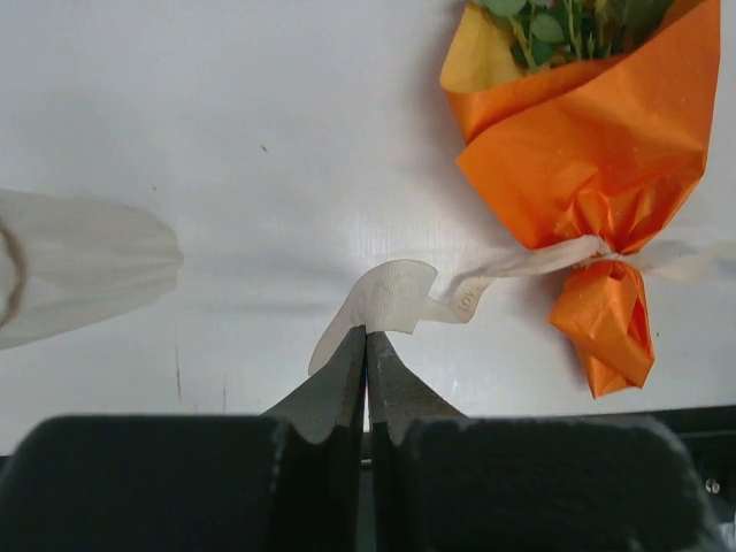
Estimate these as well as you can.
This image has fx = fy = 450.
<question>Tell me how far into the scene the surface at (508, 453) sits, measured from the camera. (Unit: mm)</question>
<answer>approx. 31 mm</answer>
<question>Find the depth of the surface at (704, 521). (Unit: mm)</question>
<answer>approx. 29 mm</answer>
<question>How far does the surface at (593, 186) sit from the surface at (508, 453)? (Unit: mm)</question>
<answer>approx. 424 mm</answer>
